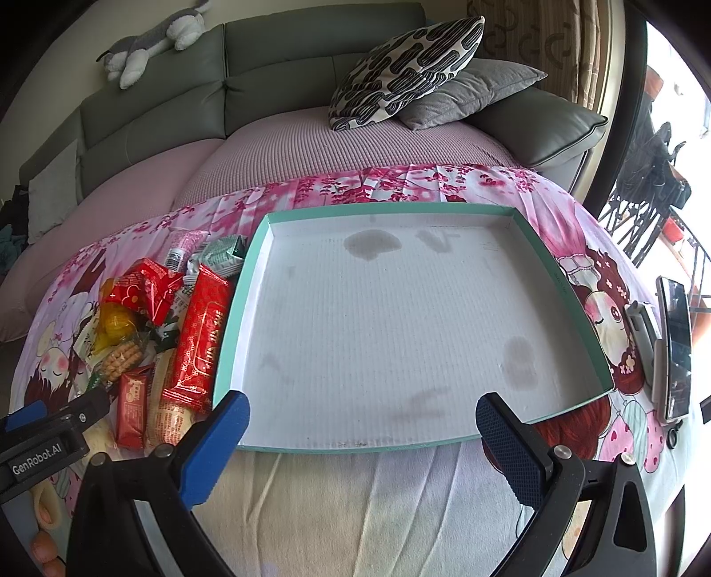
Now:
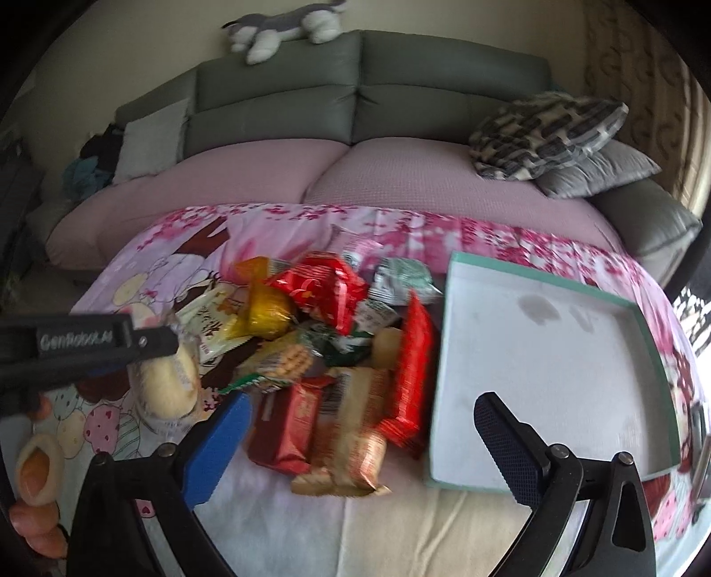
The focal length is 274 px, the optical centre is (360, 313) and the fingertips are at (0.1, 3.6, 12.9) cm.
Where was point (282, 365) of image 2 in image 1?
[110, 363]
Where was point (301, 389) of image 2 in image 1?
[128, 378]
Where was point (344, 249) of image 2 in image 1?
[170, 248]
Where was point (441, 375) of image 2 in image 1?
[238, 339]
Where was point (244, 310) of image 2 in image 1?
[103, 327]
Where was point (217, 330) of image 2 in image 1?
[93, 350]
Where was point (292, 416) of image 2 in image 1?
[124, 402]
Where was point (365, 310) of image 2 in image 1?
[180, 297]
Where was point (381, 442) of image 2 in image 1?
[182, 411]
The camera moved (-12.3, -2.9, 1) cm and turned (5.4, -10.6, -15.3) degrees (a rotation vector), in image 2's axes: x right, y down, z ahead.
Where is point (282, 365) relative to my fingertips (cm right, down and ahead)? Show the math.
Match in image 1: (110, 363)
Lens distortion: too large to triangulate
Depth by eye ≈ 16.5 cm
Right of the camera ≈ -4.9 cm
Down from the camera ≈ 3.3 cm
Offset = (right, down, depth) − fingertips = (-4.9, 3.3, 16.5) − (0.1, 3.6, 12.9) = (-5.0, -0.3, 3.6) cm
Between the fingers? no
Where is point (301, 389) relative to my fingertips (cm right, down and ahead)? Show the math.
Match in image 1: (128, 378)
Lens distortion: too large to triangulate
Depth by eye ≈ 17.2 cm
Right of the camera ≈ -3.9 cm
Down from the camera ≈ 5.0 cm
Offset = (right, down, depth) − fingertips = (-3.9, 5.0, 17.2) − (0.1, 3.6, 12.9) = (-4.0, 1.4, 4.3) cm
Between the fingers? no
